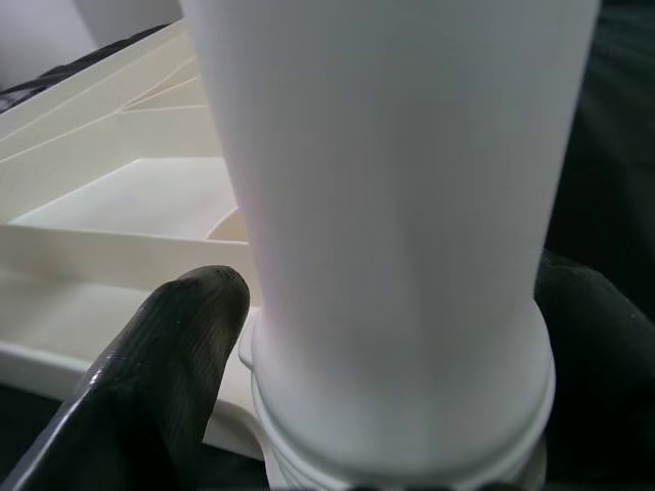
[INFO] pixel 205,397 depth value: 2.6 inches
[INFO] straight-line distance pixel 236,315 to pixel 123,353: 1.1 inches
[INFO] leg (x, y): 399,235
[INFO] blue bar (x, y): no blue bar in this image
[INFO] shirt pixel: can't see any shirt
